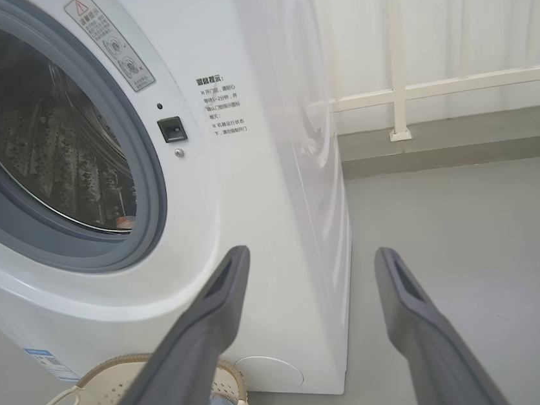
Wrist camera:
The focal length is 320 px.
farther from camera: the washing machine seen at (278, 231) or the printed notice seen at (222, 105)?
The washing machine.
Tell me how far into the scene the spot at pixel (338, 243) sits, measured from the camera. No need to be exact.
23in.
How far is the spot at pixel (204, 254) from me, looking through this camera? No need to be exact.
15in.
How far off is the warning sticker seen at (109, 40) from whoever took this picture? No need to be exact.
11in.
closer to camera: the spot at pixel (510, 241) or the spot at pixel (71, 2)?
The spot at pixel (71, 2).
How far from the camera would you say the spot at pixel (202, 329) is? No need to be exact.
3in.
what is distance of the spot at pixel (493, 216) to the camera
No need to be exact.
29in.
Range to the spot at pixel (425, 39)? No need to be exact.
39in.
